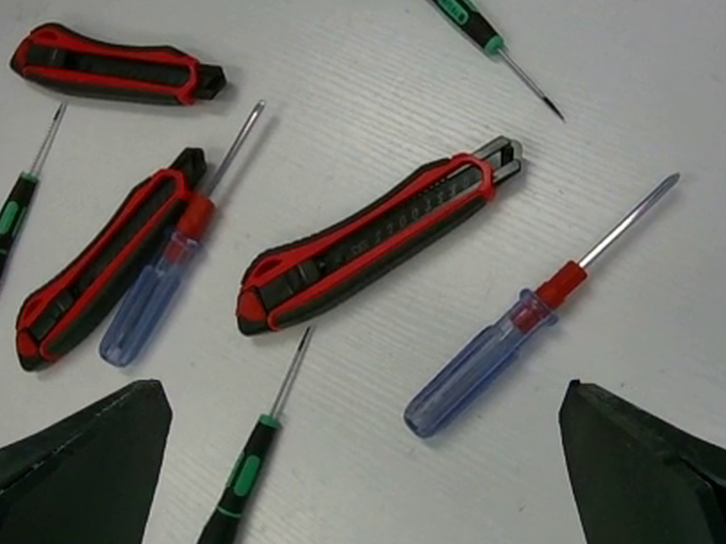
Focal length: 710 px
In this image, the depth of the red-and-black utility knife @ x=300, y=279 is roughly 33.8 centimeters.
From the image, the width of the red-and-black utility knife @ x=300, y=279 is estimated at 3.2 centimeters.
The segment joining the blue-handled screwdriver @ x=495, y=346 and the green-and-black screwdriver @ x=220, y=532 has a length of 16.0 centimeters.
